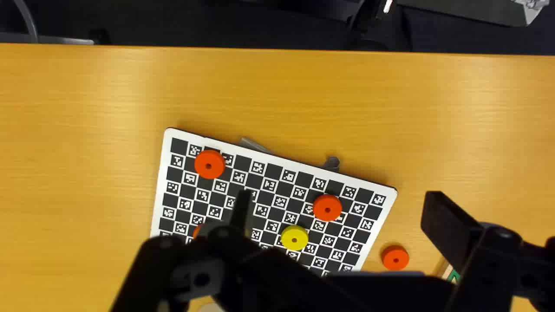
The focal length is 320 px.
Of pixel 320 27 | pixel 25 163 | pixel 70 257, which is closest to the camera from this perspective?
pixel 25 163

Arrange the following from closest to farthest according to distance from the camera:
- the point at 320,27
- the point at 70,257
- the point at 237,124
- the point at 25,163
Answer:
the point at 237,124, the point at 25,163, the point at 70,257, the point at 320,27

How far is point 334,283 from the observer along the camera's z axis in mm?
89

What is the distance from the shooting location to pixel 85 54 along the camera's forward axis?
1.232 ft

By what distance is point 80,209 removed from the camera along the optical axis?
1.462 ft

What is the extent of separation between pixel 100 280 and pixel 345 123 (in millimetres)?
432

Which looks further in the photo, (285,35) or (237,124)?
(285,35)

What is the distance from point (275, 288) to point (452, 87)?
378mm

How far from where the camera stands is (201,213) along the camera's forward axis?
16.80 inches

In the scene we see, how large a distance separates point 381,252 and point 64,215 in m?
0.453

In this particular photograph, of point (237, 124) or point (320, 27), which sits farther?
point (320, 27)

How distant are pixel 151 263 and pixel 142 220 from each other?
0.388m

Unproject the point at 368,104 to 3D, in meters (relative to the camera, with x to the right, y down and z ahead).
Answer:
(0.109, -0.065, 0.386)

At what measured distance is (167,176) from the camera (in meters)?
0.407

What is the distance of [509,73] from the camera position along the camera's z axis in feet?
1.214

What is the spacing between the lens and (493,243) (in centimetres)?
10.8

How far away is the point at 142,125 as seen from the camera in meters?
0.403

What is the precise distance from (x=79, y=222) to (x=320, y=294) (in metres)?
0.480

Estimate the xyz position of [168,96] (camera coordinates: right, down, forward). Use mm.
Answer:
(-135, -75, 390)

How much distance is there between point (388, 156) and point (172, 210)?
292 millimetres

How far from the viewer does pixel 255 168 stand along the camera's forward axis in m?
0.397

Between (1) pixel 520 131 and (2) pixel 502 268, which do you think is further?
(1) pixel 520 131

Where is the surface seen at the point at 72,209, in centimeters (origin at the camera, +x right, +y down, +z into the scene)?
(-28.9, 7.2, 44.6)
